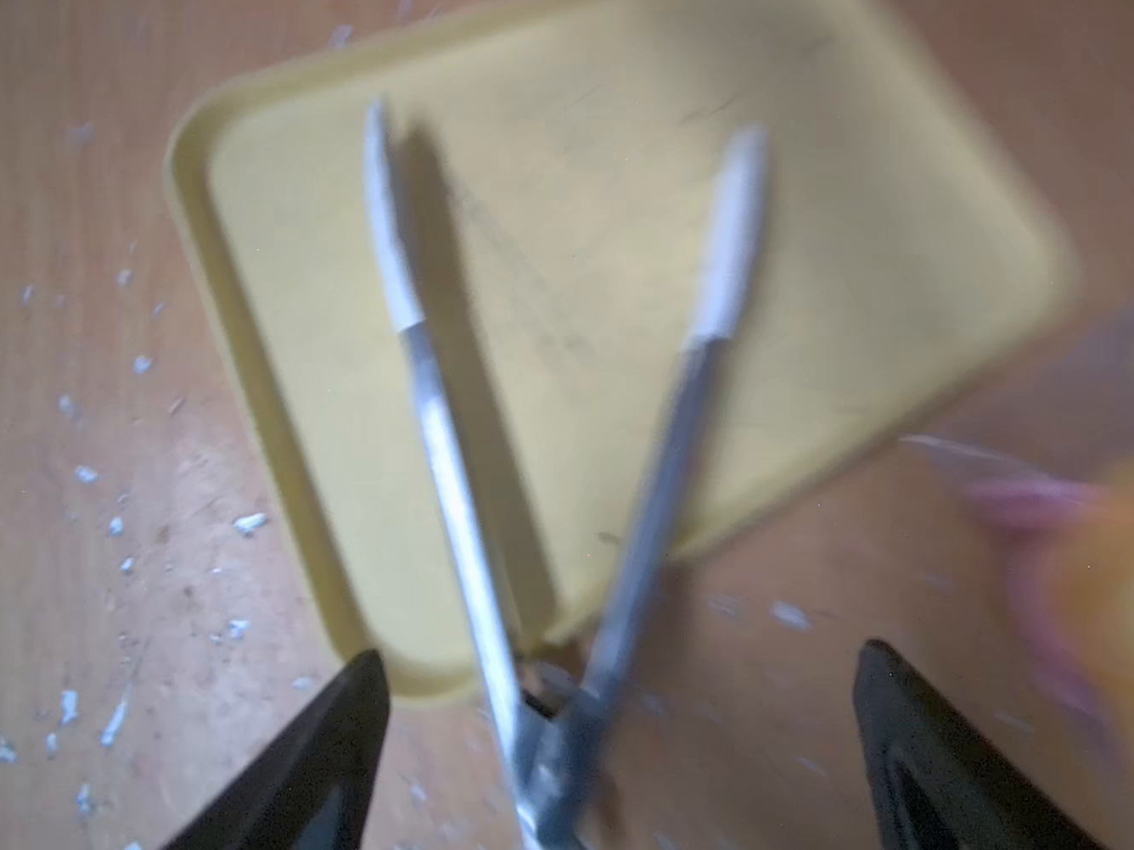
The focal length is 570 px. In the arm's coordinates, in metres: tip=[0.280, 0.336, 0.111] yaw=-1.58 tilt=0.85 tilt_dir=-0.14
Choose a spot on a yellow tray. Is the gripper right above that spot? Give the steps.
Yellow tray: at (574, 96)
Spot straight below the gripper: (568, 637)
Offset right in the image ≈ -0.004 m
Offset up in the image ≈ 0.206 m
Image right, in the arm's axes = (cos(yaw), sin(yaw)) = (cos(-1.58), sin(-1.58)) = (-0.009, -1.000)
Image up, in the arm's axes = (-sin(yaw), cos(yaw)) = (1.000, -0.009)
Move = offset right · image right + offset up · image up = -0.004 · (-0.009, -1.000) + 0.206 · (1.000, -0.009) = (0.206, 0.002) m
Goal = tip + move = (0.280, 0.336) + (0.206, 0.002) = (0.486, 0.338) m
Distance to move = √(0.206² + 0.002²) = 0.206 m
Lined up (within 0.02 m)? 0.206 ≥ 0.02, so no
